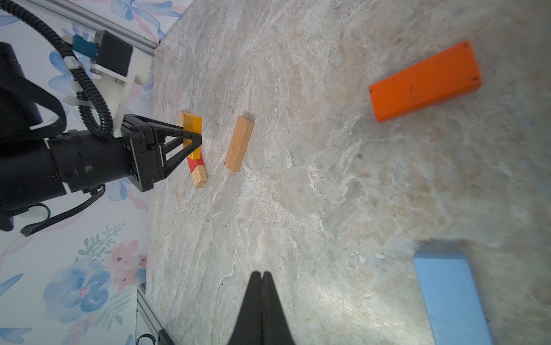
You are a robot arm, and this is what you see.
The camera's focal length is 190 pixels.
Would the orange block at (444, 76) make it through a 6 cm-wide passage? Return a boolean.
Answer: true
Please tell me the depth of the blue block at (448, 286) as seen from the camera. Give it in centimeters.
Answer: around 13.1 cm
